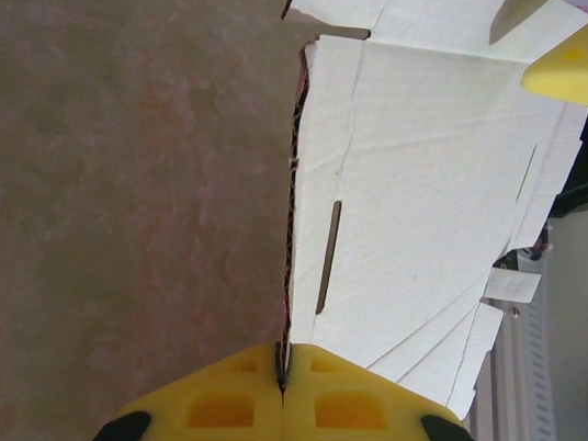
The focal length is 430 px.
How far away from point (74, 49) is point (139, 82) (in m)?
0.06

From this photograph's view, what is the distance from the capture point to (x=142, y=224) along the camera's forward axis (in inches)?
12.36

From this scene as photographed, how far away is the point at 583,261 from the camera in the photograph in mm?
611

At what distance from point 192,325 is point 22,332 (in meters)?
0.10

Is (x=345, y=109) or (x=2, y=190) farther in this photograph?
(x=2, y=190)

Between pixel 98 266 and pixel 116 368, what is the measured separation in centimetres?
6.8

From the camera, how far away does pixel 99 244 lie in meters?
0.29

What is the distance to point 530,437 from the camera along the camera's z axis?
433 millimetres

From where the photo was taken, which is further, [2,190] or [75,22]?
[75,22]

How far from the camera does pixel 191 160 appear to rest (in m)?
0.35

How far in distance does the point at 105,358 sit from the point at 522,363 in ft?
1.36

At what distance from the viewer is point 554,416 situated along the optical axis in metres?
0.46

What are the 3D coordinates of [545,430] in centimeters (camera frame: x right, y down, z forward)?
(25.4, 21.2, 44.8)

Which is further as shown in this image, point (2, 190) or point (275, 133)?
point (275, 133)

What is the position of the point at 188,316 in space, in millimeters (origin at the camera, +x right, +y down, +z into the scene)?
(-76, 68, 307)

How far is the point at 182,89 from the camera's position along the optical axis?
1.236ft

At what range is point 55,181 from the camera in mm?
294

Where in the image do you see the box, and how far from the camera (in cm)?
(421, 185), 15.5 cm
